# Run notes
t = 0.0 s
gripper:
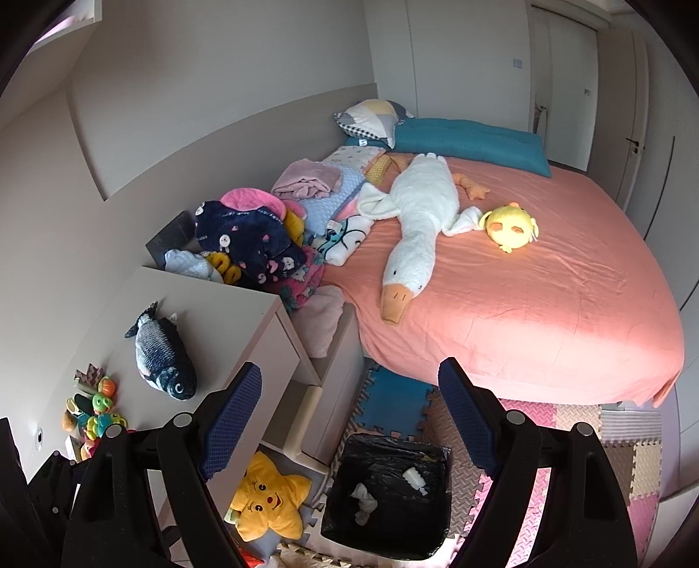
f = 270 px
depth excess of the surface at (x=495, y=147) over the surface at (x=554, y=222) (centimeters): 40.9
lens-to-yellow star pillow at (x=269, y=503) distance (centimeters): 66.8
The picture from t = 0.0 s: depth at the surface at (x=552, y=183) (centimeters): 119.6
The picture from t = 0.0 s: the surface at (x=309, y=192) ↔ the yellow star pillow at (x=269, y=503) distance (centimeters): 105.9
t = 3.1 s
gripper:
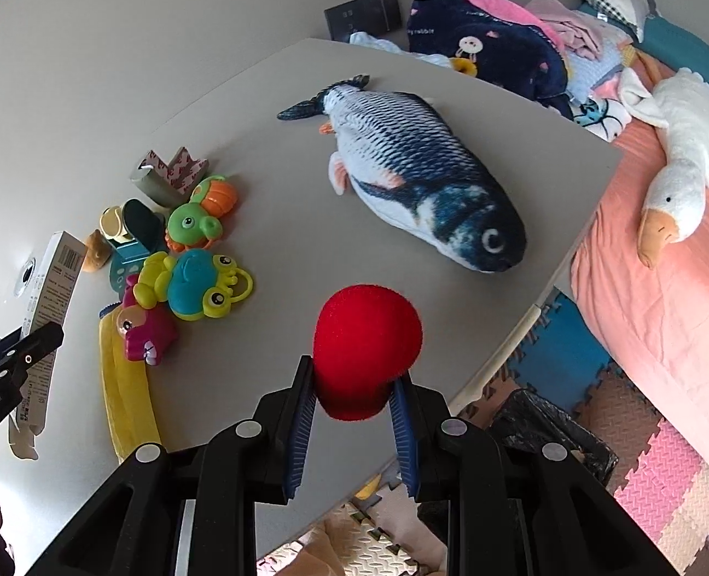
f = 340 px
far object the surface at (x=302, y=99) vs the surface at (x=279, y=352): surface at (x=302, y=99)
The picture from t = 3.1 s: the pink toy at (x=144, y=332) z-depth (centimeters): 18.0
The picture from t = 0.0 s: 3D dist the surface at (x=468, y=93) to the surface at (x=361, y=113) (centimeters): 138.4
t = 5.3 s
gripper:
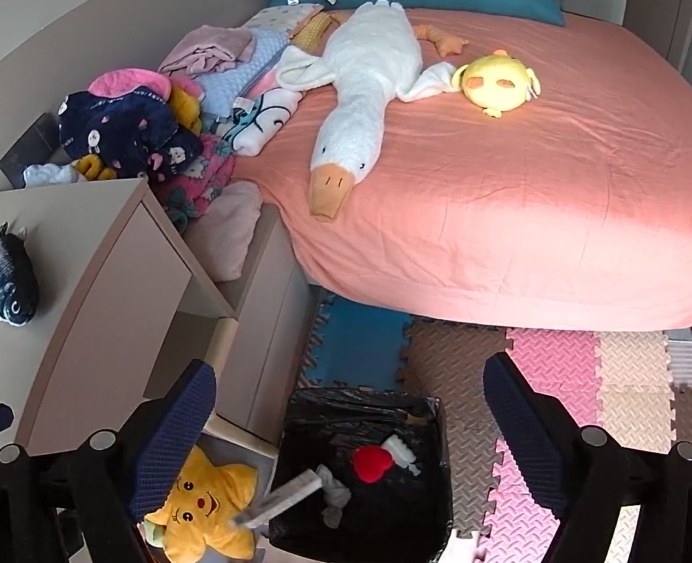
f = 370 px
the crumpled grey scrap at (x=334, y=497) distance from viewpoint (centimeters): 77.2
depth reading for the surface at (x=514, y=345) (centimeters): 95.4
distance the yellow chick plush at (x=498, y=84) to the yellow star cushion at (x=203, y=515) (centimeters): 126.3
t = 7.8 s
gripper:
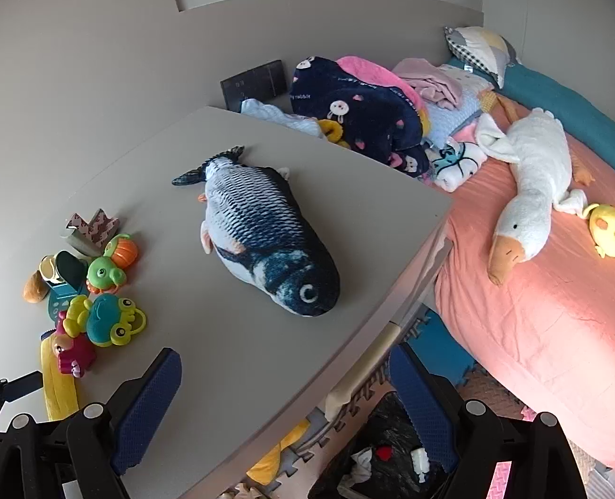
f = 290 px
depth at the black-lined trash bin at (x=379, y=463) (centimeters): 65.5
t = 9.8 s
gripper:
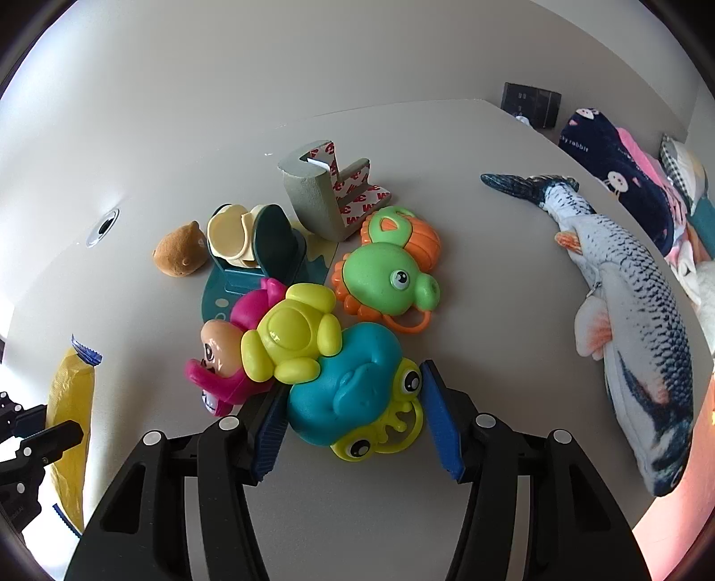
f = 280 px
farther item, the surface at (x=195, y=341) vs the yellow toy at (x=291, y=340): surface at (x=195, y=341)
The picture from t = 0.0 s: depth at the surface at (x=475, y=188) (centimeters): 106.2
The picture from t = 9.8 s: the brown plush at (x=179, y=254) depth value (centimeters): 14.5
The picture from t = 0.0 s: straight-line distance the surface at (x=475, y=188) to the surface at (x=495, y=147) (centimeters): 63.1
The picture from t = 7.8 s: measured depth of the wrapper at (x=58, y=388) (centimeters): 16.5
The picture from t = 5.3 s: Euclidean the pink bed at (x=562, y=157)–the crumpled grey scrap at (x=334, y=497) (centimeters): 94.5
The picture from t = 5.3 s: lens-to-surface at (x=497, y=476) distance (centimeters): 77.1
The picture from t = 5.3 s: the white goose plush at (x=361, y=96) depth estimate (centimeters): 74.4
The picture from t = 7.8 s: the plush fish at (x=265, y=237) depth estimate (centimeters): 21.2
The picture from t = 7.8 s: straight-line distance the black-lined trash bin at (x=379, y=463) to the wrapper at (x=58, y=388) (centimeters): 82.8
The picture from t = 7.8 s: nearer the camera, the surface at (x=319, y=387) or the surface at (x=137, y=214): surface at (x=319, y=387)
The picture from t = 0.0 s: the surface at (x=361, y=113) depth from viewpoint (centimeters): 146.0
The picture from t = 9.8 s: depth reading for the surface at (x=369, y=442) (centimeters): 9.8
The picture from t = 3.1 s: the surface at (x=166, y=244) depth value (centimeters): 25.7
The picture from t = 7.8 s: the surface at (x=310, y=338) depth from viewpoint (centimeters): 21.2
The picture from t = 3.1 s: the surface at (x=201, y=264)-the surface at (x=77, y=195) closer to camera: surface at (x=201, y=264)
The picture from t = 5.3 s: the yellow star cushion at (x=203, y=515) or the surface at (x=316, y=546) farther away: yellow star cushion at (x=203, y=515)
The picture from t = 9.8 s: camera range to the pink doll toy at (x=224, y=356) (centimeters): 9.8
